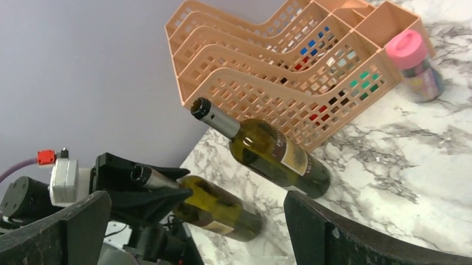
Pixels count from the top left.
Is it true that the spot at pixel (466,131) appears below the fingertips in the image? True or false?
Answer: false
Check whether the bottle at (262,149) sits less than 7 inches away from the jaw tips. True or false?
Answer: false
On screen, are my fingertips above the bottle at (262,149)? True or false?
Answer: false
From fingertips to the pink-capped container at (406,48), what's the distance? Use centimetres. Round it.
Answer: 39
